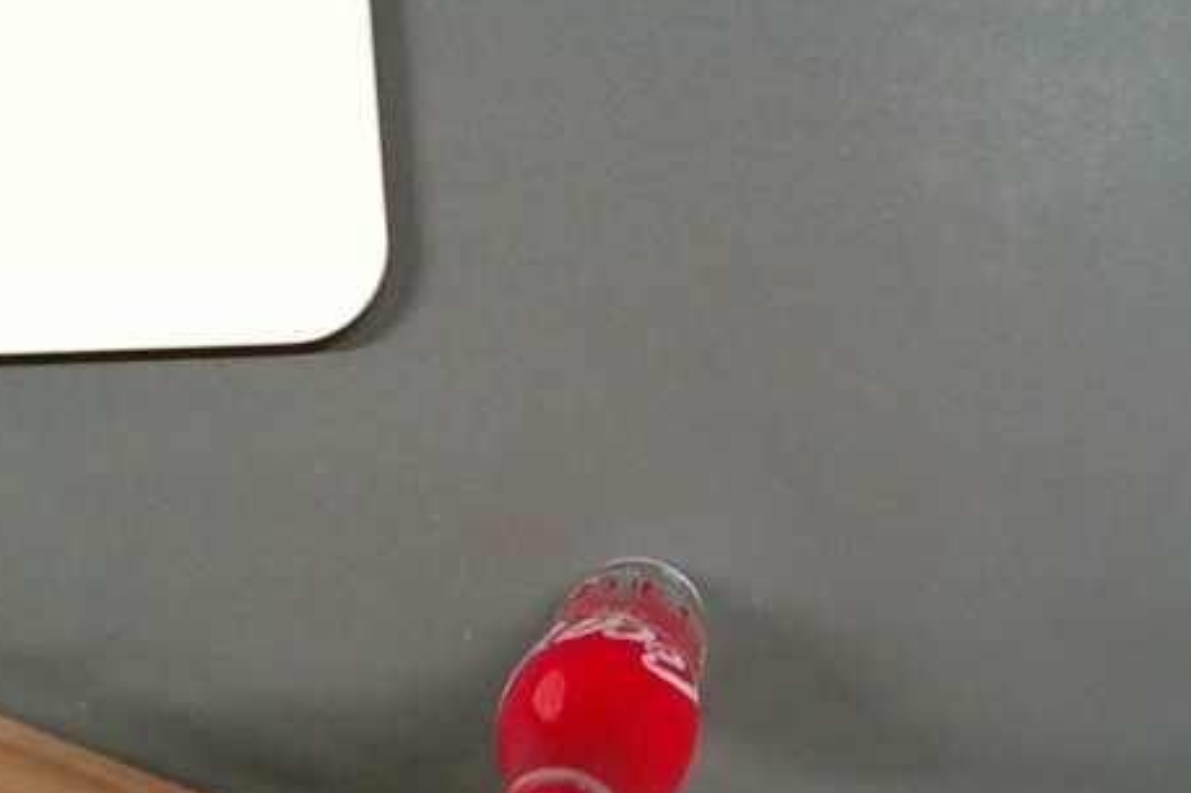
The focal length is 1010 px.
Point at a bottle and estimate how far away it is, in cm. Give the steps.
Position in the image: (599, 711)
Edge pixels: (497, 736), (686, 769)
Apparent span = √((686 − 497)² + (769 − 736)²) = 192 px
Physical span ≈ 4.7 cm
Depth = focal length × physical span ÷ apparent span = 1010 × 4.7 ÷ 192 = 24.7 cm
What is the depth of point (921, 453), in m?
0.351
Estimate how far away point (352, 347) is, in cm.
34.5
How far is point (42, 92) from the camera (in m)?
0.333
